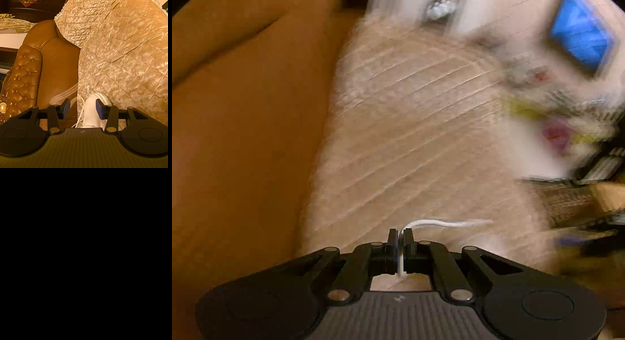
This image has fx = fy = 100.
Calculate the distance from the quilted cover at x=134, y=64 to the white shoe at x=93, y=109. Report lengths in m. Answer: 0.160 metres
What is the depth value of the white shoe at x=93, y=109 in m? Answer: 0.252 metres
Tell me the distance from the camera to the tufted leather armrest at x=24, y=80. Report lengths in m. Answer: 0.586 metres
